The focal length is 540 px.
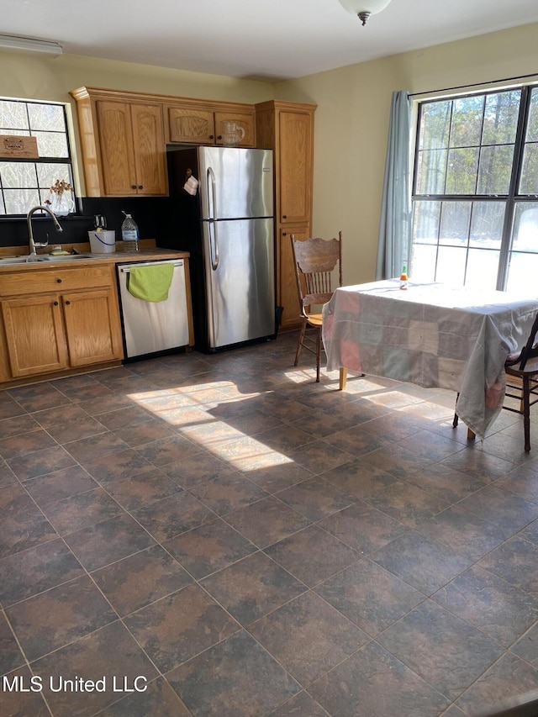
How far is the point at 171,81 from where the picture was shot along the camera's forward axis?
4.86m

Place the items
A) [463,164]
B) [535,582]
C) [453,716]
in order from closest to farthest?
[453,716]
[535,582]
[463,164]

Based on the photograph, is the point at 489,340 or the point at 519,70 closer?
the point at 489,340

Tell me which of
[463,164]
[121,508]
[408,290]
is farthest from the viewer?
[463,164]

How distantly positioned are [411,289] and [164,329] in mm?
2137

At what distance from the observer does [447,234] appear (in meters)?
4.38

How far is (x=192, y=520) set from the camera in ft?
7.64

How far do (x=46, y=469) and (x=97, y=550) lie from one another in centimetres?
82

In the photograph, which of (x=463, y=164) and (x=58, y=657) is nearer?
(x=58, y=657)

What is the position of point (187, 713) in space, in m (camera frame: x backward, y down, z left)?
(-1.45, 0.96, 0.22)

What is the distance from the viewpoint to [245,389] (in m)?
3.89

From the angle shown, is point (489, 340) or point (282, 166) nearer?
point (489, 340)

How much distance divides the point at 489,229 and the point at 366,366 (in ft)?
5.24

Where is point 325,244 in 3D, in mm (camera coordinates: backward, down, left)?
(-4363, -928, -461)

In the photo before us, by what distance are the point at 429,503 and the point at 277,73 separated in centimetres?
434

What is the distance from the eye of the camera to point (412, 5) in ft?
10.8

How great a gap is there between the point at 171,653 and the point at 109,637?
22cm

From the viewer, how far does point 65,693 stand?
60.0 inches

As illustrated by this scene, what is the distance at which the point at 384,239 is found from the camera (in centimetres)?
461

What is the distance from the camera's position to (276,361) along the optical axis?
454 centimetres

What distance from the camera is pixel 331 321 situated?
368cm

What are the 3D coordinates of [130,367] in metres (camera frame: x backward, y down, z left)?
(-4.43, 0.08, 1.14)

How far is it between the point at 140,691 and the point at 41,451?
5.81 ft
